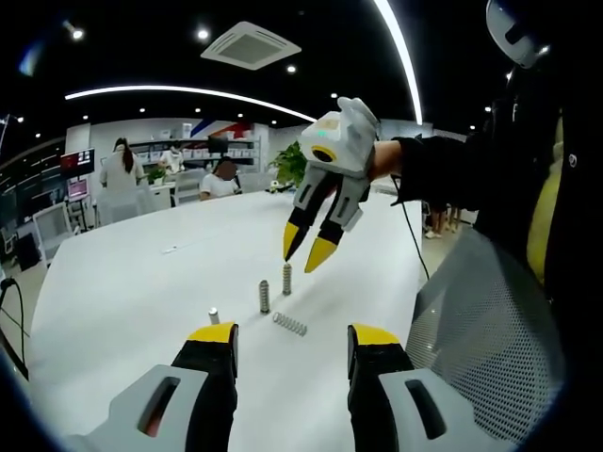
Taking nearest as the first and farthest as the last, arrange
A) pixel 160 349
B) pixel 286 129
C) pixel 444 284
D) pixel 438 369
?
pixel 438 369
pixel 160 349
pixel 444 284
pixel 286 129

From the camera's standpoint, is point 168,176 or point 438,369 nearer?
point 438,369

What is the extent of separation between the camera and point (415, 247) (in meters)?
0.557

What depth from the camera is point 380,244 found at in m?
0.576

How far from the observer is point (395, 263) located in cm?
45.9

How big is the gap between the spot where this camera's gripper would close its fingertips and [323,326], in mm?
177

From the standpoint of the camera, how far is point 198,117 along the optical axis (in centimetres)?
447.7

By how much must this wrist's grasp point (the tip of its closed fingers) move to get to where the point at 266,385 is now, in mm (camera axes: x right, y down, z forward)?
(-38, 111, 58)

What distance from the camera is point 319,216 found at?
0.862m

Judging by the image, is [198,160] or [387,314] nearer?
[387,314]

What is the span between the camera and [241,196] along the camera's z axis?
1.332 m

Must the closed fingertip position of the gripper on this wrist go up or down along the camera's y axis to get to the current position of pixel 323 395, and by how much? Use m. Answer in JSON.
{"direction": "down", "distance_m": 0.117}

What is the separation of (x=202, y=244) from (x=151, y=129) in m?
5.451

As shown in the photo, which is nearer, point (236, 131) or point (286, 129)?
point (236, 131)

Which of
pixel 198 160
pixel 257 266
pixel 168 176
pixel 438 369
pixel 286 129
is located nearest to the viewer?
pixel 438 369

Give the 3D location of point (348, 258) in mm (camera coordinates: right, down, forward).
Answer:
(127, 62, 487)

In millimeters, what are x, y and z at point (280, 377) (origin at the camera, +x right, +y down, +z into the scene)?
(-20, 165, 186)

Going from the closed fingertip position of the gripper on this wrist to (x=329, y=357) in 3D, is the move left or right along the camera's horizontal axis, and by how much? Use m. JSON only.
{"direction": "right", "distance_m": 0.037}

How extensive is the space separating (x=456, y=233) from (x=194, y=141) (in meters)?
6.659

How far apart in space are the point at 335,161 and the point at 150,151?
5583mm

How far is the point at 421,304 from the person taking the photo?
12.46 inches

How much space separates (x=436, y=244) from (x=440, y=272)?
10.110ft

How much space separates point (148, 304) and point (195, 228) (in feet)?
1.458

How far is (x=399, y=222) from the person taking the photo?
2.725ft

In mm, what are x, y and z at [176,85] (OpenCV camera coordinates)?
(-2154, -2656, 2311)

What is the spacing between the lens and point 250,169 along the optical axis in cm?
603.5

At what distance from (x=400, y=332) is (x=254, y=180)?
1.546m
